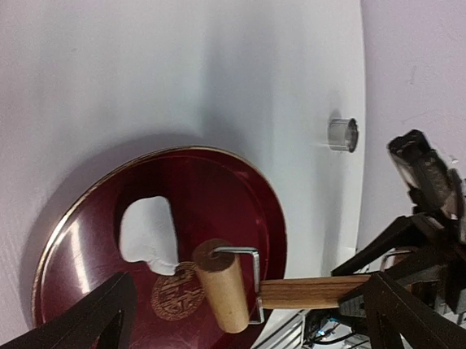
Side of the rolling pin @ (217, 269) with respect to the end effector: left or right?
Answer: Left, as far as I can tell.
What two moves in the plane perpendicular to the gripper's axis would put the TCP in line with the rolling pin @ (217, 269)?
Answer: Shift 2.3 cm to the left and 5.4 cm down.
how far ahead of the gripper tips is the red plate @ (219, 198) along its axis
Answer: 17.4 cm along the approach axis.
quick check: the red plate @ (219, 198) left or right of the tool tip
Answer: Going by the photo, left.
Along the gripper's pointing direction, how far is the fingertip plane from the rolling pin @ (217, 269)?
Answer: 5.4 cm from the fingertips.
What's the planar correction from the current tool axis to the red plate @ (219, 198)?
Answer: To line the gripper up with the red plate @ (219, 198) in its own frame, it should move 3.6 cm to the left and 8.3 cm down.
